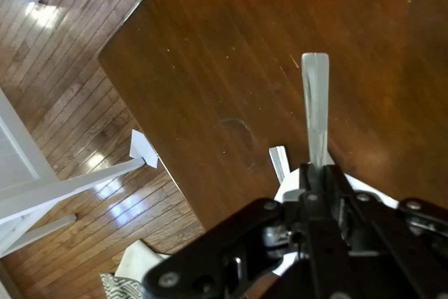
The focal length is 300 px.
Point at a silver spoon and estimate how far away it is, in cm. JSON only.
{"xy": [316, 95], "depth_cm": 15.9}
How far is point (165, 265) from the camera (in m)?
0.089
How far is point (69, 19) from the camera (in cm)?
138.0
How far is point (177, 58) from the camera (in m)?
0.358
